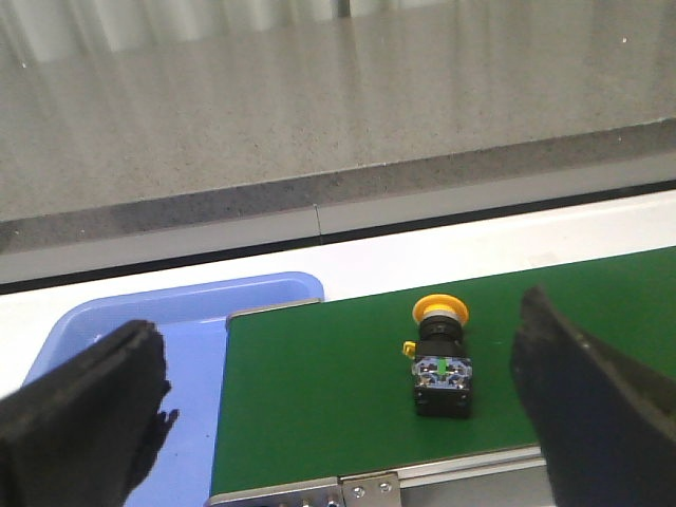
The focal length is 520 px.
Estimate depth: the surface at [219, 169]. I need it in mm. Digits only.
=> 595
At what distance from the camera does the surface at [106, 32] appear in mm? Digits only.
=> 1036
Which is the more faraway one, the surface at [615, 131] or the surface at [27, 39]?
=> surface at [27, 39]
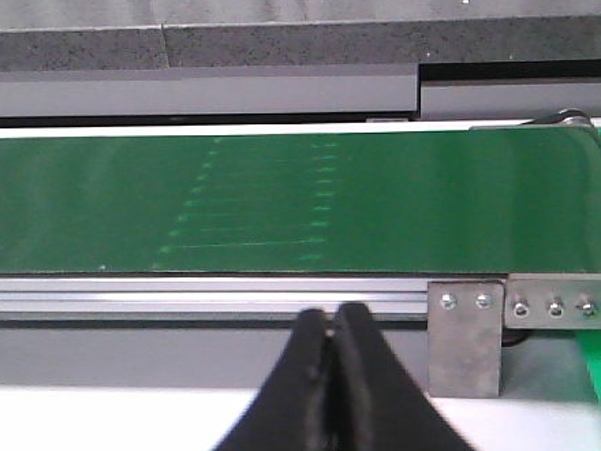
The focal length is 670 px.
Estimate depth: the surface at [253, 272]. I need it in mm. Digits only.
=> 314
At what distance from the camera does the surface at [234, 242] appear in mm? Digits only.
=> 335
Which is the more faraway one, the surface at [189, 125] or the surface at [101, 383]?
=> surface at [189, 125]
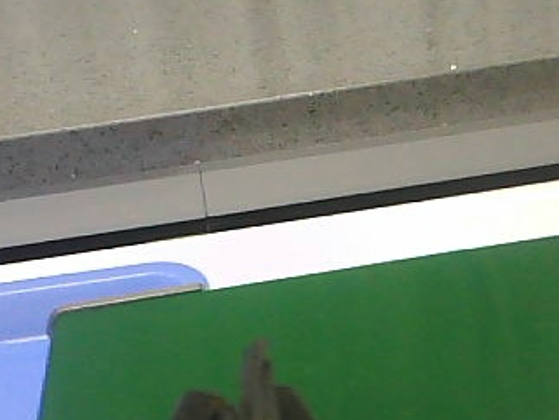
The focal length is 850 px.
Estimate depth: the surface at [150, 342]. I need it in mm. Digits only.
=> 402
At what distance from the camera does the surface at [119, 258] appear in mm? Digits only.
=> 596
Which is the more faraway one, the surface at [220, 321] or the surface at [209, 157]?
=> surface at [209, 157]
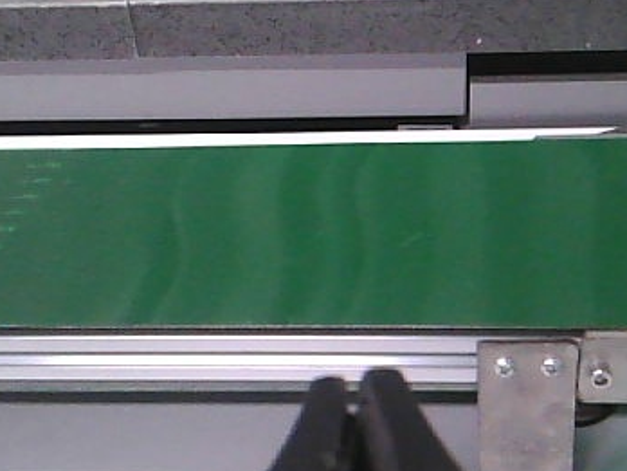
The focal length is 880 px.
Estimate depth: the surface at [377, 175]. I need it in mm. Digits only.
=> 403
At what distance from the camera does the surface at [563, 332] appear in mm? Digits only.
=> 297
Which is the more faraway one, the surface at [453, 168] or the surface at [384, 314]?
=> surface at [453, 168]
